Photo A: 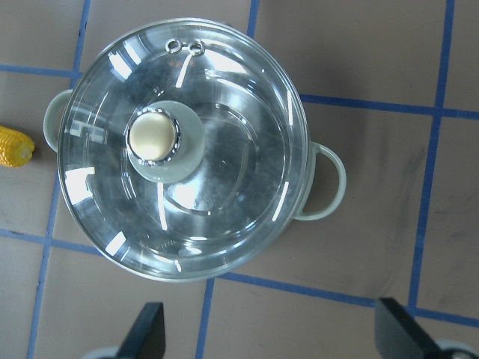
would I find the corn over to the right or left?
Left

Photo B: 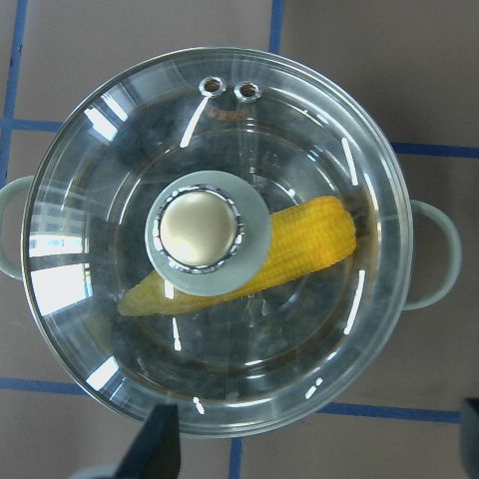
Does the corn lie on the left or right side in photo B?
Right

